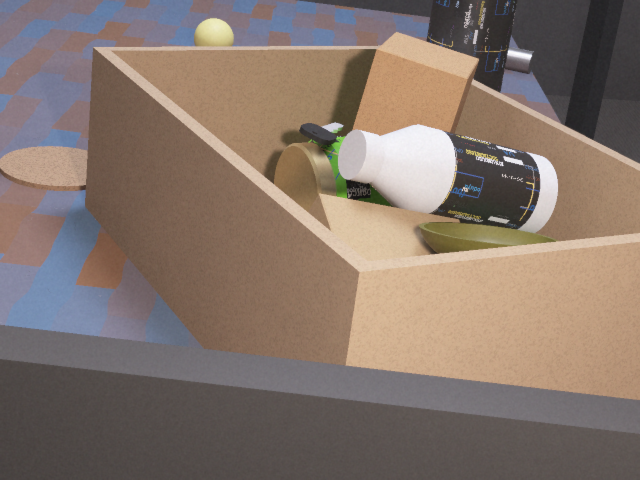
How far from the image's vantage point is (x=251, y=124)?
3.004 ft

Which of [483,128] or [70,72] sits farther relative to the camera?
[70,72]

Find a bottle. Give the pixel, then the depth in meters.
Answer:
(453, 176), 0.720 meters

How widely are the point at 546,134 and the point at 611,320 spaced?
0.207m

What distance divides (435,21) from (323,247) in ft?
1.881

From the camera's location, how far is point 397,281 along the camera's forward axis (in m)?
0.553

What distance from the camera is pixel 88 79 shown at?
119.1 centimetres

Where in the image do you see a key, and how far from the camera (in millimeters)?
(321, 133), 834 millimeters

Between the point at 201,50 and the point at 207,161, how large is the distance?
0.213m

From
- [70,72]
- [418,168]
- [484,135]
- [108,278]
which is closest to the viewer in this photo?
[418,168]

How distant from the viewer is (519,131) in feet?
2.729

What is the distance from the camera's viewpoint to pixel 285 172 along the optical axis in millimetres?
858

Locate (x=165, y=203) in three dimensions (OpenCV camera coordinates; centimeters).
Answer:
(-9.5, -2.3, 74.4)

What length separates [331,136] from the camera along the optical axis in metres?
0.837

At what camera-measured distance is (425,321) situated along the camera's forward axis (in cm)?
57.1

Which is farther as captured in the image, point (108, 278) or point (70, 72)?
point (70, 72)

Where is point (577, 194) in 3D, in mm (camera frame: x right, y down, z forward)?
(168, -30, 784)

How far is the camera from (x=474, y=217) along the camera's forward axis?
746mm

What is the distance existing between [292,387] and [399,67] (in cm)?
46.6
